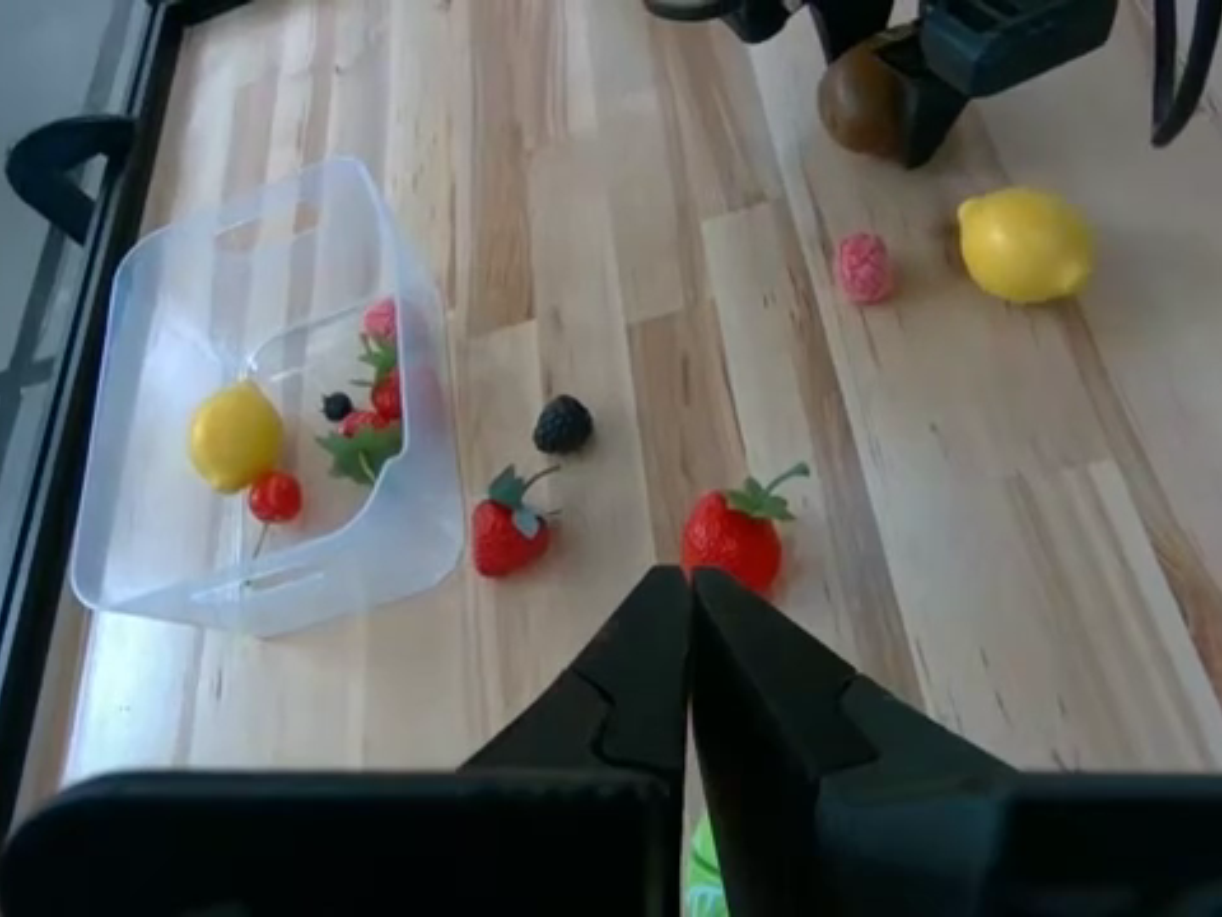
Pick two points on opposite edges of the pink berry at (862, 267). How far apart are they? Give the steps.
Physical span ≈ 2.8 cm
Endpoints: (855, 236), (871, 300)
Span in pixels = sqrt((871 - 855)^2 + (300 - 236)^2) = 66 px
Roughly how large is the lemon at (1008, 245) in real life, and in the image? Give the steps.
Physical span ≈ 4.8 cm
Endpoints: (961, 245), (1090, 245)
Span in pixels = 1090 - 961 = 129 px
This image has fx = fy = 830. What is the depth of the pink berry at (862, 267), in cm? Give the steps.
Depth = focal length * physical span / span in pixels = 830 * 2.8 / 66 = 35.2 cm
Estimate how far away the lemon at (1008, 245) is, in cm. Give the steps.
Depth = focal length * physical span / span in pixels = 830 * 4.8 / 129 = 30.9 cm
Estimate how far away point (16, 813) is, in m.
0.365
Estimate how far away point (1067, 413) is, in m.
0.303
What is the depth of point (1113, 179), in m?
0.338
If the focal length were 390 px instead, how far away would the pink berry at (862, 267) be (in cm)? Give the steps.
Depth = focal length * physical span / span in pixels = 390 * 2.8 / 66 = 16.5 cm
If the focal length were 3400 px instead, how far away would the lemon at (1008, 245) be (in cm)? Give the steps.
Depth = focal length * physical span / span in pixels = 3400 * 4.8 / 129 = 126.5 cm
